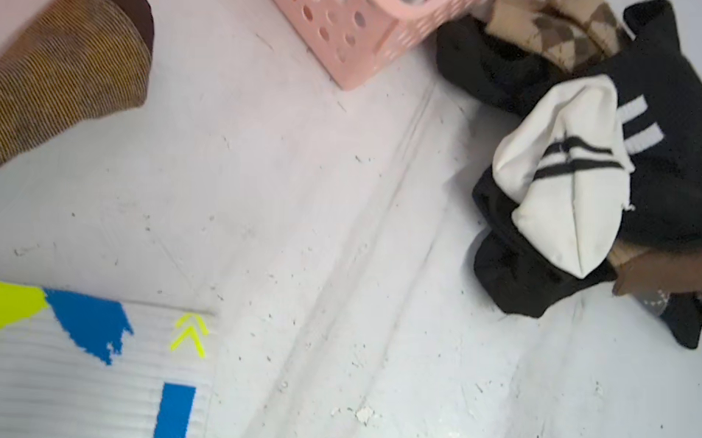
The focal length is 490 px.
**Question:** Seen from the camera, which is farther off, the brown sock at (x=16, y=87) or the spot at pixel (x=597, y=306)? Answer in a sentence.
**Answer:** Comparing how far the brown sock at (x=16, y=87) and the spot at pixel (x=597, y=306) are from the camera, the farther is the spot at pixel (x=597, y=306).

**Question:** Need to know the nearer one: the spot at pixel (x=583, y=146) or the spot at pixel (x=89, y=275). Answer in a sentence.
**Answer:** Of the spot at pixel (x=583, y=146) and the spot at pixel (x=89, y=275), nearest the camera position is the spot at pixel (x=89, y=275).

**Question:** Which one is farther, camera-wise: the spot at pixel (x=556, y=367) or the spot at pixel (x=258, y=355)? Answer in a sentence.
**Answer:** Between the spot at pixel (x=556, y=367) and the spot at pixel (x=258, y=355), the more distant from the lens is the spot at pixel (x=556, y=367).

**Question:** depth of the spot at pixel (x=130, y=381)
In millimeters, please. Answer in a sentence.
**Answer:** The spot at pixel (x=130, y=381) appears at a camera distance of 202 mm.

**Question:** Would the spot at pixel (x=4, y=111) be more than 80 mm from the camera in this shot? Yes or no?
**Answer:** Yes

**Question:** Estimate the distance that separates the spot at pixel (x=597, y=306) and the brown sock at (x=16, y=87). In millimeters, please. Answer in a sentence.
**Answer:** The distance separating the spot at pixel (x=597, y=306) and the brown sock at (x=16, y=87) is roughly 336 mm.

